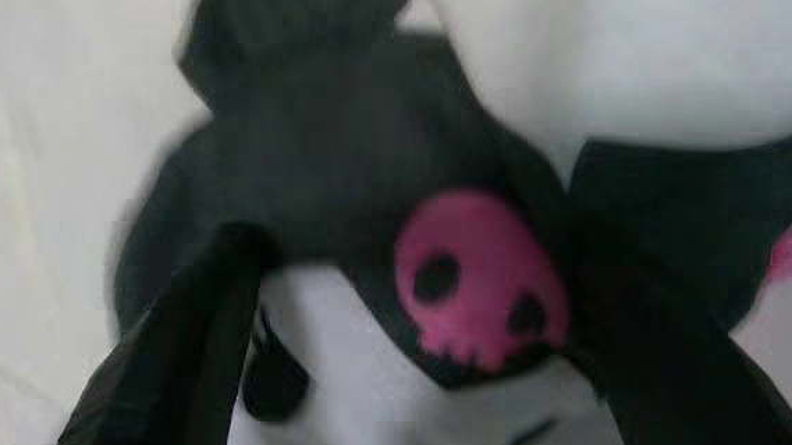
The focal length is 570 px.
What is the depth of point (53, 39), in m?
0.160
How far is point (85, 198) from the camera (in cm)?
14.5
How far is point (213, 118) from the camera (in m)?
0.111
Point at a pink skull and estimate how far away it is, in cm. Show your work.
Position in the image: (478, 285)
Edge pixels: (439, 194), (509, 358)
Size in the image = √((509 − 439)² + (358 − 194)²) = 178 px
Actual size ≈ 2.9 cm
Distance from the camera = focal length × actual size / size in the image = 570 × 2.9 / 178 = 9.3 cm
